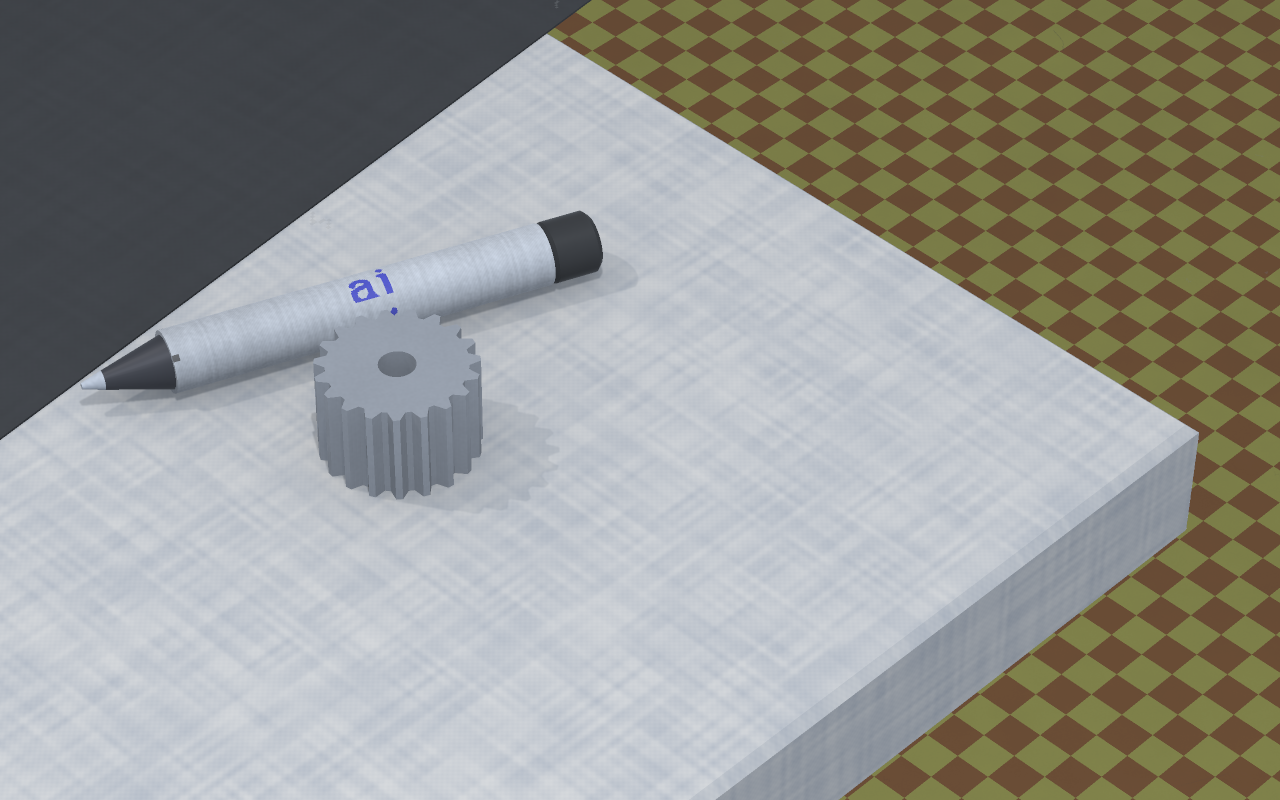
Say which is more distant from the camera: the gear located at (398,403) or the spot at (1222,768). Answer in JSON. -> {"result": "spot at (1222,768)"}
distance camera the marker located at (354,297)
Give it in centimetres. Answer in JSON. -> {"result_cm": 77.8}
Is the spot at (1118,237) farther from the camera than the spot at (438,280)? Answer in JSON. -> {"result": true}
how far apart the gear located at (398,403) and the marker located at (354,297)
Give it in centimetres. Answer in JSON. -> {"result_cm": 4.1}
the depth at the spot at (606,517), in centimetres? Answer in JSON. -> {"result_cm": 75.1}
